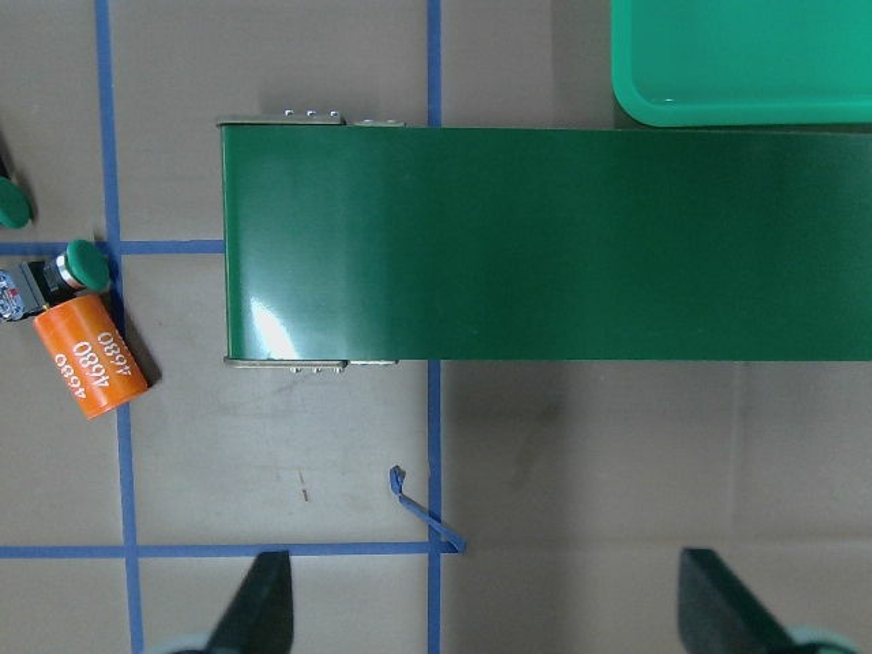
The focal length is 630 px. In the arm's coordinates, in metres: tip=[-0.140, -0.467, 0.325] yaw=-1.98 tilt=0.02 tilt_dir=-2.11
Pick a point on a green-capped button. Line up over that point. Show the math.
Green-capped button: at (14, 203)
Spot straight below the gripper: (445, 357)
Gap right in the picture ≈ -0.307 m
Gap up in the picture ≈ 0.117 m
Picture right, in the arm's axes = (cos(yaw), sin(yaw)) = (cos(-1.98), sin(-1.98)) = (-0.398, -0.917)
Picture up, in the arm's axes = (-sin(yaw), cos(yaw)) = (0.917, -0.398)
Move = gap right × picture right + gap up × picture up = -0.307 × (-0.398, -0.917) + 0.117 × (0.917, -0.398) = (0.229, 0.235) m
Target = tip + move = (-0.140, -0.467) + (0.229, 0.235) = (0.089, -0.232) m
Length of the move = √(0.229² + 0.235²) = 0.328 m
Lined up before the move (within 0.02 m)? 0.328 ≥ 0.02, so no
